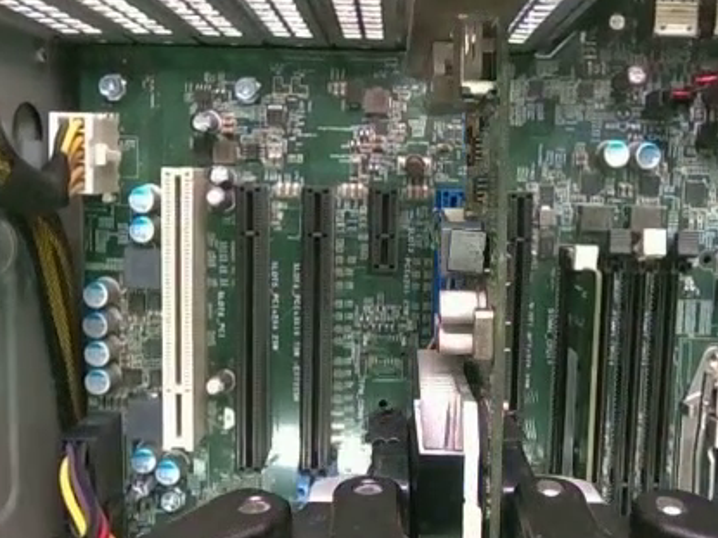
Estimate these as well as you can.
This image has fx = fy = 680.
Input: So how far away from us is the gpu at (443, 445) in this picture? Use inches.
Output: 4.9
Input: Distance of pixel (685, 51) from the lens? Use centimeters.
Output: 19.8
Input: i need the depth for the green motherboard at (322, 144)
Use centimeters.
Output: 21.0
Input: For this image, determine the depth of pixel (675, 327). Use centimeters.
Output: 20.7
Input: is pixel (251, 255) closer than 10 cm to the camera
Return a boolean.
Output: False
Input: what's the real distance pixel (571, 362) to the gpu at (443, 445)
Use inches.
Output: 3.8
